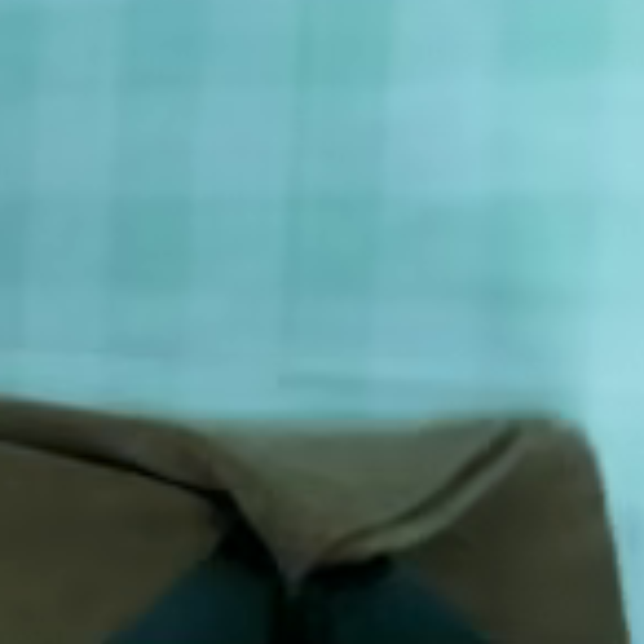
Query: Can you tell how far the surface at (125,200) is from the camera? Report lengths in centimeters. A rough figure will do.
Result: 42
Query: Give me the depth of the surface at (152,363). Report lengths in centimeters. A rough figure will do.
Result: 41
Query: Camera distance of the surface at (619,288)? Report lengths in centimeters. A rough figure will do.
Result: 35
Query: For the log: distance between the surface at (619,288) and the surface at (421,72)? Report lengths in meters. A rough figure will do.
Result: 0.11
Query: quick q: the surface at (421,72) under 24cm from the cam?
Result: no
